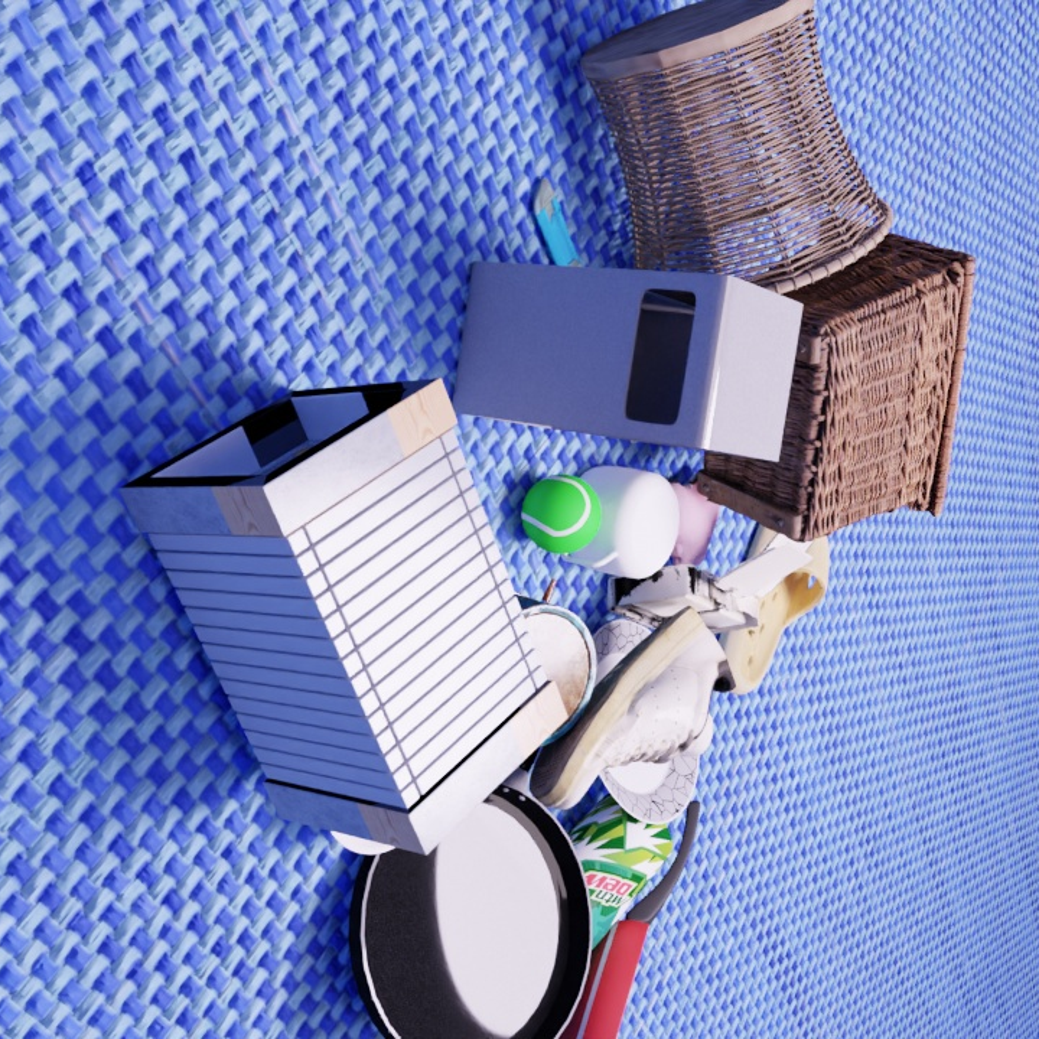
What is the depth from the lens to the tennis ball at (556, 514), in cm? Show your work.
Edges: (520, 514), (601, 514)
Real span across the line of sight ≈ 6.6 cm
Span in pixels = 601 − 520 = 81 px
Focal length ≈ 1320 px
Depth = focal length × real span ÷ span in pixels = 1320 × 6.6 ÷ 81 = 107.6 cm
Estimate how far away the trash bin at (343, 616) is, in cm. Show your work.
Edges: (232, 423), (436, 847)
Real span across the line of sight ≈ 29.5 cm
Span in pixels = √((436 − 232)² + (847 − 423)²) = 471 px
Depth = focal length × real span ÷ span in pixels = 1320 × 29.5 ÷ 471 = 82.7 cm
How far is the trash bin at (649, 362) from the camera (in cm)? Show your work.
Edges: (462, 325), (793, 375)
Real span across the line of sight ≈ 24.7 cm
Span in pixels = √((793 − 462)² + (375 − 325)²) = 335 px
Depth = focal length × real span ÷ span in pixels = 1320 × 24.7 ÷ 335 = 97.3 cm
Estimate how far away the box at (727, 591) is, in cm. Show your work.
Edges: (614, 613), (813, 557)
Real span across the line of sight ≈ 19.0 cm
Span in pixels = √((813 − 614)² + (613 − 557)²) = 207 px
Depth = focal length × real span ÷ span in pixels = 1320 × 19.0 ÷ 207 = 121.2 cm
